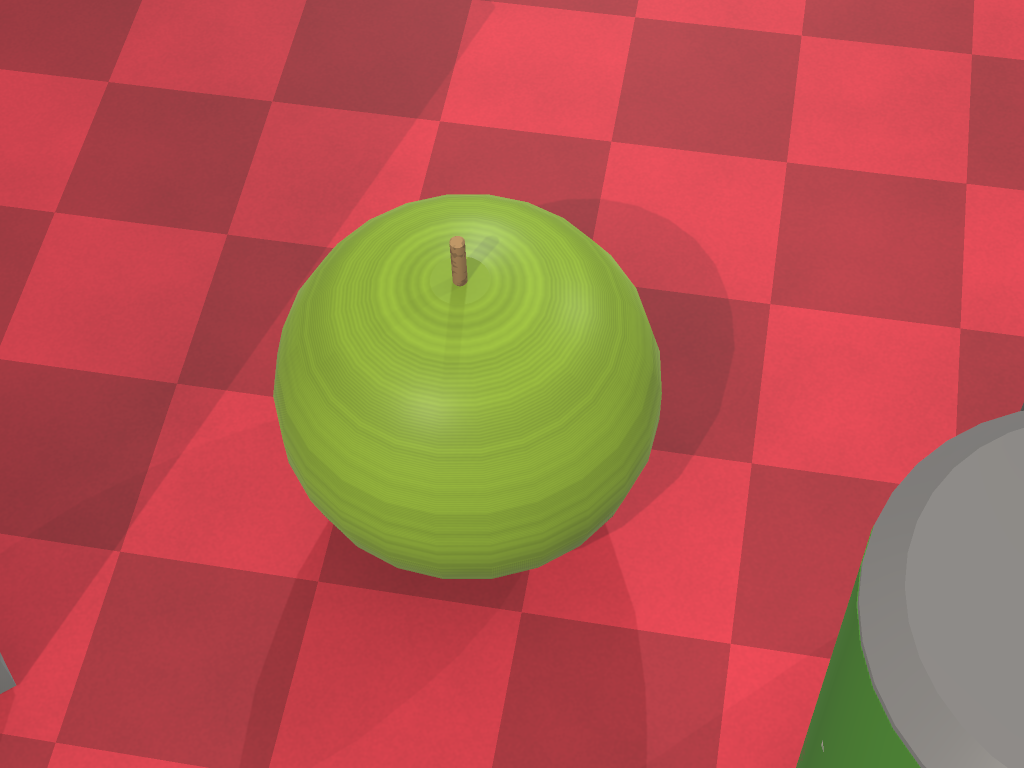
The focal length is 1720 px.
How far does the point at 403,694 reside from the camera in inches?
12.29

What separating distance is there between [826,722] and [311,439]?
0.388ft

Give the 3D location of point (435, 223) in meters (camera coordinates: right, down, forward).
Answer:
(-0.013, -0.027, 0.293)

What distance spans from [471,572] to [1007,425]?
13.1cm

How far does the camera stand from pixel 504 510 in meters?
0.28

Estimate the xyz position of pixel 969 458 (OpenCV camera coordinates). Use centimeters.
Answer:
(4.8, 0.8, 18.2)

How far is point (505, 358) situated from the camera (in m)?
0.28

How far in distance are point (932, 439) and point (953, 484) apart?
0.536ft

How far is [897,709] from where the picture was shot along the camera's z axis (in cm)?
17.0

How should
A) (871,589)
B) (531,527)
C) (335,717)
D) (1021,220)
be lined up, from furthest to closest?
(1021,220) > (335,717) > (531,527) > (871,589)

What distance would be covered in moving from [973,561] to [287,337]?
152mm

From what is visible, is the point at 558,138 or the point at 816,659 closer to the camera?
the point at 816,659

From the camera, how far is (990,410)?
343mm

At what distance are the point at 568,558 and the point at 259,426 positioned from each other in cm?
6.8

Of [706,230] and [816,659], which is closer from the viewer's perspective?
[816,659]

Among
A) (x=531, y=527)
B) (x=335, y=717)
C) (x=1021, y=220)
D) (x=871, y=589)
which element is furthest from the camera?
(x=1021, y=220)

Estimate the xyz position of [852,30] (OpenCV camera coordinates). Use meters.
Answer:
(0.079, -0.082, 0.400)

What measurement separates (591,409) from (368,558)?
0.219 ft

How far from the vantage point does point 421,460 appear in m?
0.28

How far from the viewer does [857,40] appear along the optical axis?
0.40 metres

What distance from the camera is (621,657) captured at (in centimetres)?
31.5

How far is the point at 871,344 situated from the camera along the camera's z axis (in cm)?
35.2

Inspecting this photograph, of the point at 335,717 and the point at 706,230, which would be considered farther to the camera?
the point at 706,230
